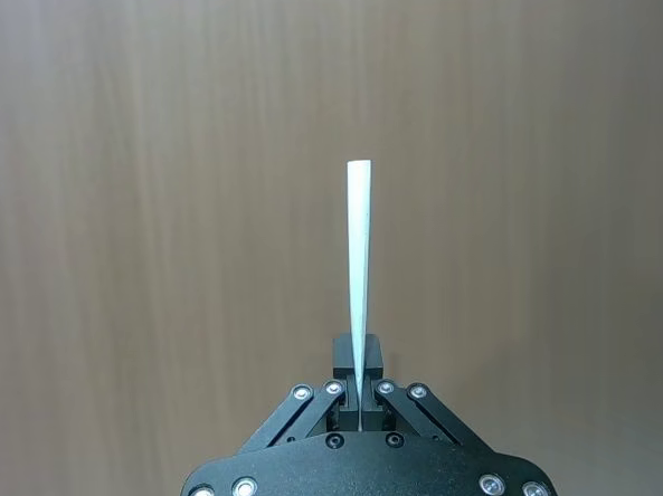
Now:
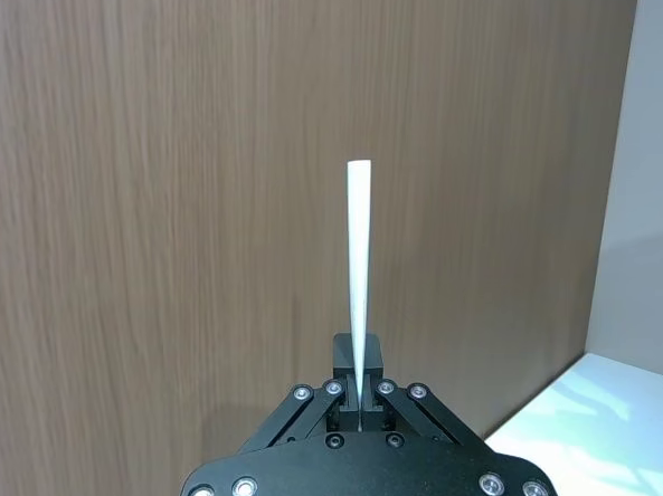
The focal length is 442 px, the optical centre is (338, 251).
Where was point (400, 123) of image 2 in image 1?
[499, 229]
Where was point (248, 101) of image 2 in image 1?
hidden
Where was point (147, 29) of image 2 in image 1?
[292, 206]
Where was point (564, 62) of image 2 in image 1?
out of view
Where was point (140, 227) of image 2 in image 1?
[289, 330]
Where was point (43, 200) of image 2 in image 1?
[234, 317]
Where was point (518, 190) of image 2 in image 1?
[659, 268]
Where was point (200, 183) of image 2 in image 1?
[329, 298]
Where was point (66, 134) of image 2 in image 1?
[247, 277]
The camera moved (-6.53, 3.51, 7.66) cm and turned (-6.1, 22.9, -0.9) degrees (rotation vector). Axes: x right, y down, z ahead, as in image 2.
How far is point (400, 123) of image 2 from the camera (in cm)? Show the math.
In image 1: (499, 229)
Lens distortion: small
Corrected for the turn = (499, 229) rotated by (6.1, -22.9, 0.9) degrees = (317, 185)
Shift in x = 317 - 400 = -83 px
Pixels from centre = 317 - 338 = -21 px
Depth = (focal length × move right - pixels from centre × move ahead) / shift = (442 × (-6.53) - (-21) × 7.66) / (-83) = (-2886.26 - (-160.86)) / (-83) = -2725.4 / (-83) = 32.8 cm
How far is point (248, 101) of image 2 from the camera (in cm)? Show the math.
In image 1: hidden, so can't triangulate
Estimated depth ≈ 24.0 cm
